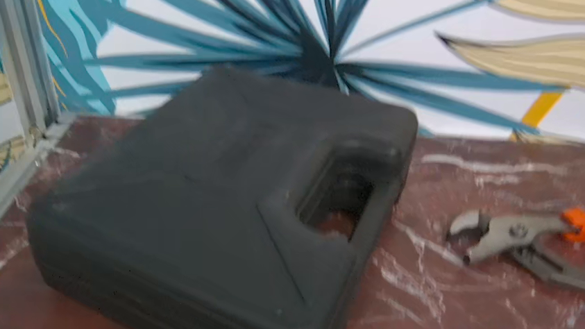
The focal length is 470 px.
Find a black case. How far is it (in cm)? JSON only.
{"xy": [176, 235], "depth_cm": 25.2}
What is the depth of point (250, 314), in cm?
21.5
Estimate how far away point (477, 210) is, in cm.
36.5
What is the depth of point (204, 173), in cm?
29.3
